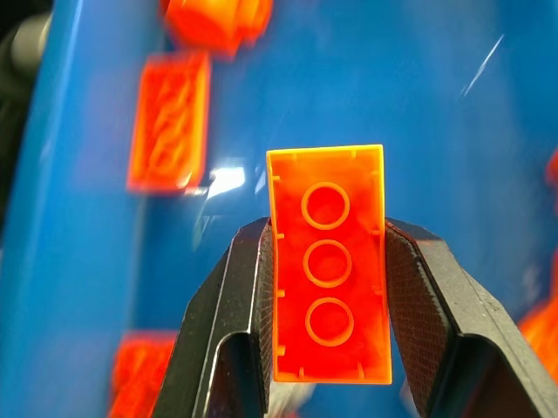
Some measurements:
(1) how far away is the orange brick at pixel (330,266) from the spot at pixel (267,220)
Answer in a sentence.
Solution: From the spot at pixel (267,220) to the orange brick at pixel (330,266) it is 22 mm.
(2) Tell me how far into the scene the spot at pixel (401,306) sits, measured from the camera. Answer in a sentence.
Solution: Seen from the camera, the spot at pixel (401,306) lies at a depth of 79 mm.
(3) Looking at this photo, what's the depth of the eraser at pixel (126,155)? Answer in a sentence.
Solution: The camera can't see the eraser from here.
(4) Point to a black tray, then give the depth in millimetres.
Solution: I don't see the black tray anywhere in the frame.
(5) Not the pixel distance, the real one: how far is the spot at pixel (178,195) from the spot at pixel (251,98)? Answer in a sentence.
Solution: A straight line from the spot at pixel (178,195) to the spot at pixel (251,98) would be 64 mm long.
